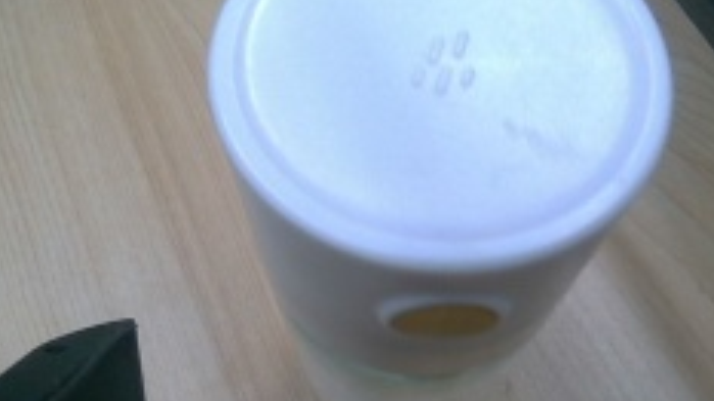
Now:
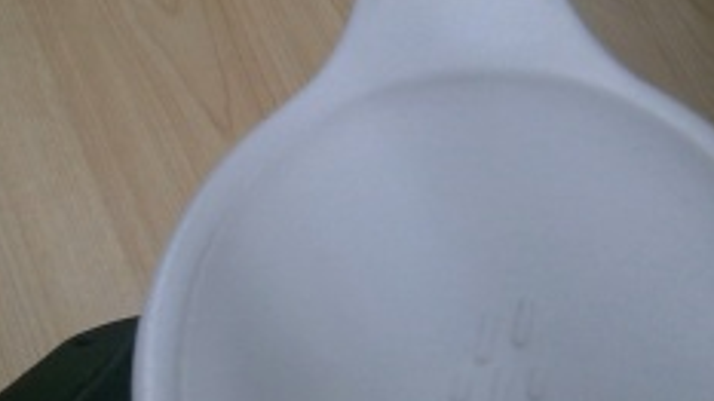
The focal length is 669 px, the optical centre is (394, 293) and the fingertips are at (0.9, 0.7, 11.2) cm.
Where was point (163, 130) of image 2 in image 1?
[189, 86]
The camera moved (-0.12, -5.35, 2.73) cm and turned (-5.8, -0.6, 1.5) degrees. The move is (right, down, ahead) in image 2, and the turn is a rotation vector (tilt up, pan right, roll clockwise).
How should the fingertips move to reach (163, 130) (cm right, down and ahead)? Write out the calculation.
Match in image 1: (189, 86)
Lens distortion: small
With the camera's turn undone = (189, 86) rotated by (5.8, 0.6, -1.5) degrees = (183, 16)
Parallax in y = 16 - 130 = -114 px
Pixels from centre = 16 - 293 = -277 px
Depth = (focal length * move down - pixels from centre * move ahead) / parallax = (669 * (-5.35) - (-277) * 2.73) / (-114) = (-3579.15 - (-756.21)) / (-114) = -2822.94 / (-114) = 24.8 cm
Right of the camera = (x - centre x) * depth / focal length = (163 - 394) * 24.8 / 669 = -8.6 cm
Down from the camera = (y - centre y) * depth / focal length = (130 - 293) * 24.8 / 669 = -6.0 cm
From the fingertips = (right, down, depth) - fingertips = (-8.6, -6.0, 24.8) - (0.9, 0.7, 11.2) = (-9.5, -6.7, 13.6) cm
Would the fingertips close on that exact spot? no
